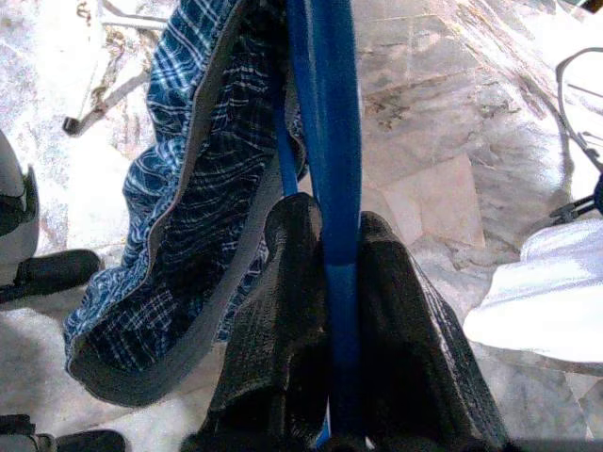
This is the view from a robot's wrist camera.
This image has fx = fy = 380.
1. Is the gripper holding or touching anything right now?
The dark gripper fingers appear to be closed on a long blue strip.
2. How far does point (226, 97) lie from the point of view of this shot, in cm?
15.0
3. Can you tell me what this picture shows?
A dark gripper is at a long blue strip beside a blue plaid fabric item with a grey edge, above a marbled stone-like floor with some white material at the right.
